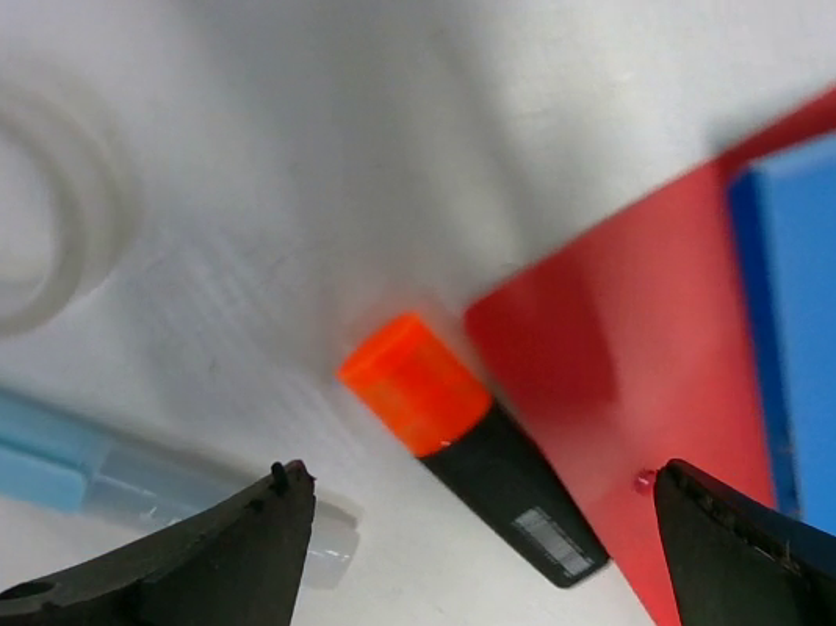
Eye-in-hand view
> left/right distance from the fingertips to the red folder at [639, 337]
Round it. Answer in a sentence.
To be in line with the red folder at [639, 337], the fingertips should slide 4 centimetres right.
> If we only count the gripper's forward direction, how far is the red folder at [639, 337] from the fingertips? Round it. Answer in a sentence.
The along-axis distance from the fingertips to the red folder at [639, 337] works out to 4 centimetres.
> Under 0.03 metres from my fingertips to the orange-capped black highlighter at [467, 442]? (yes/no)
yes
